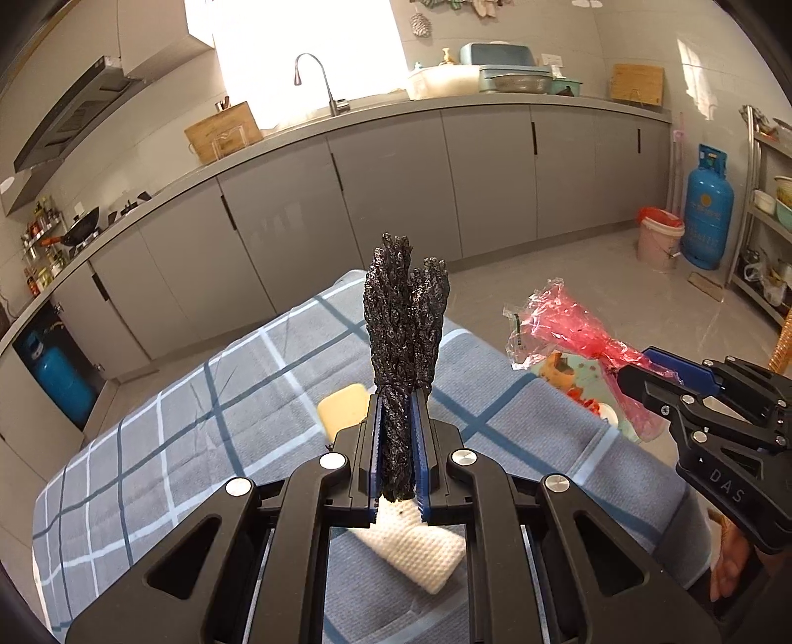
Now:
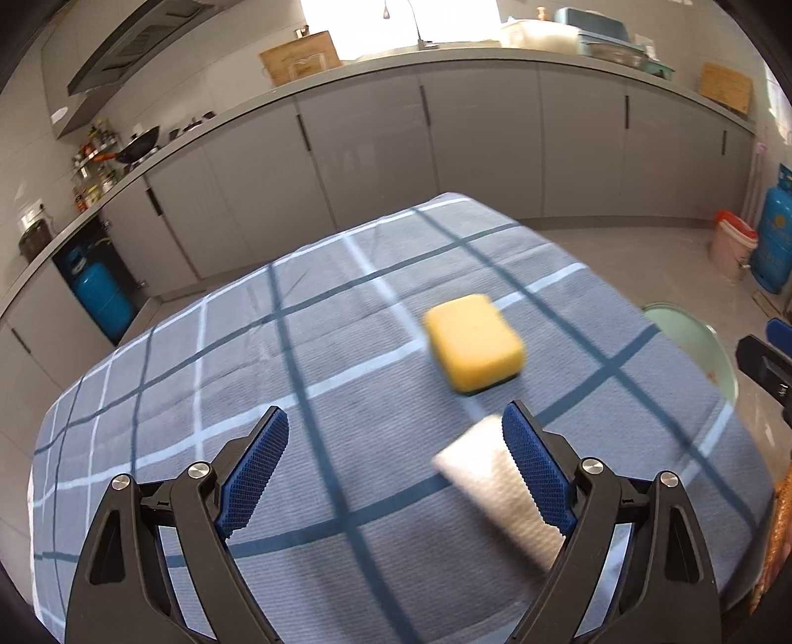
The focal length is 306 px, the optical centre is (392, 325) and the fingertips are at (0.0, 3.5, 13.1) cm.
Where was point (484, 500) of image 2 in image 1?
[368, 539]
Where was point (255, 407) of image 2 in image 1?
[209, 487]
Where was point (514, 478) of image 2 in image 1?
[384, 523]
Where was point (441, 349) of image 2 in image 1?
[330, 432]
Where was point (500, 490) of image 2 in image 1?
[376, 532]
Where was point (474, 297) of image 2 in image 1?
[356, 386]
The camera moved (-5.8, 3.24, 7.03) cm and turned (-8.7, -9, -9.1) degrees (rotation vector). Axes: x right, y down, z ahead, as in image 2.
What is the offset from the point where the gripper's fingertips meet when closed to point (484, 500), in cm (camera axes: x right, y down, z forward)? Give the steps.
Match in image 1: (368, 539)
Lens distortion: too large to triangulate
Depth by eye ≈ 13.8 cm
Right of the camera ≈ 4.9 cm
Down from the camera ≈ 9.3 cm
Offset = (right, down, depth) − fingertips = (4.9, 9.3, 13.8) − (0.0, 3.5, 13.1) = (4.9, 5.8, 0.7) cm
Would the fingertips close on that exact spot? no
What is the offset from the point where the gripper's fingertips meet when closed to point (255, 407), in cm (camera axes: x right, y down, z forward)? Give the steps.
Match in image 1: (209, 487)
Lens distortion: too large to triangulate
Depth by eye ≈ 22.0 cm
Right of the camera ≈ -10.9 cm
Down from the camera ≈ 6.6 cm
Offset = (right, down, depth) − fingertips = (-10.9, 6.6, 22.0) − (0.0, 3.5, 13.1) = (-10.9, 3.1, 8.9) cm
Would the fingertips close on that exact spot? no
